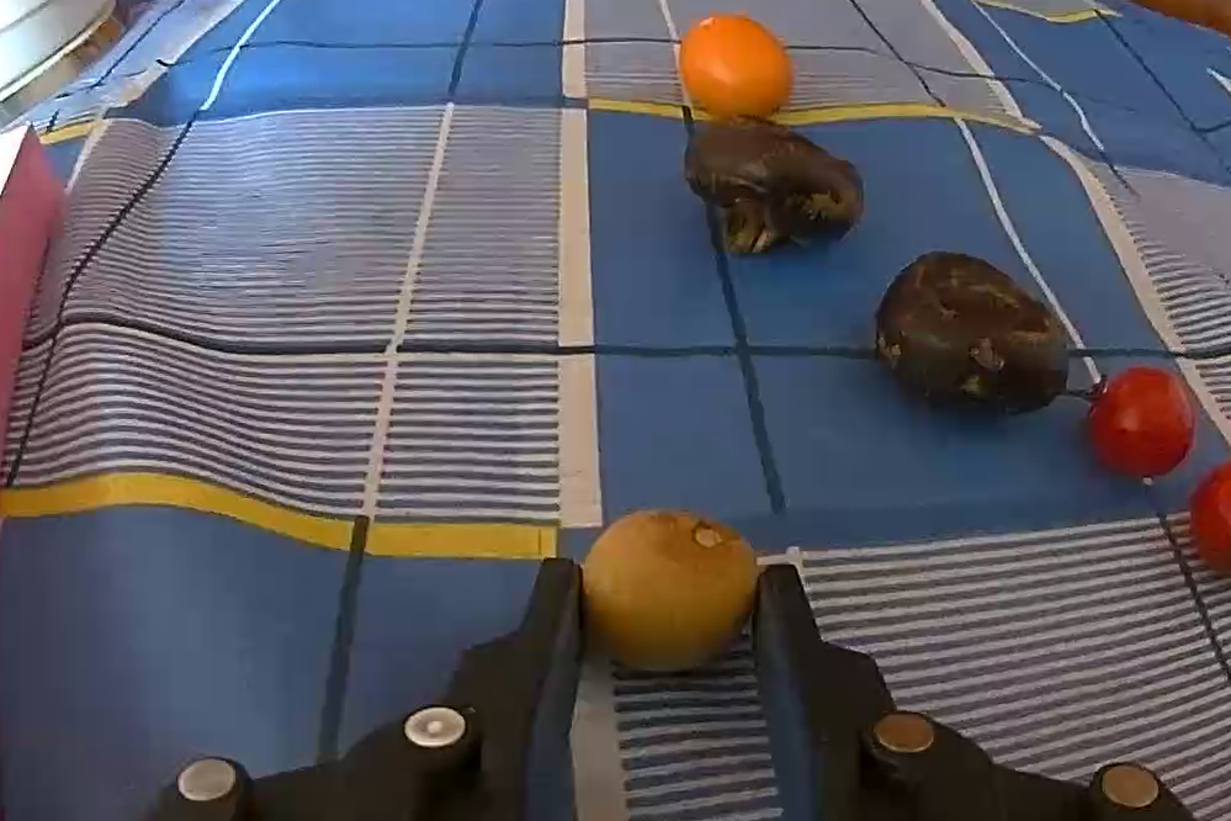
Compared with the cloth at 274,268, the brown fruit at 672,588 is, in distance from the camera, closer.
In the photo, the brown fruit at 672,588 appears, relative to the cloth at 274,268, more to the right.
